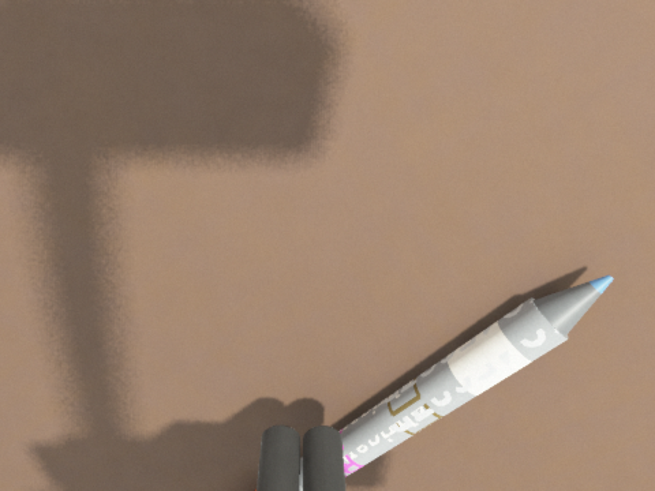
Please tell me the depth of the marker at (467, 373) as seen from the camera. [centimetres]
It's about 10.6 cm away.
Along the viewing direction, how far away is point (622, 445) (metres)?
It's roughly 0.140 m from the lens.
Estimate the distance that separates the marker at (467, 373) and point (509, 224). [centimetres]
3.8 cm or so.
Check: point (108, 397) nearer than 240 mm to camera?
yes
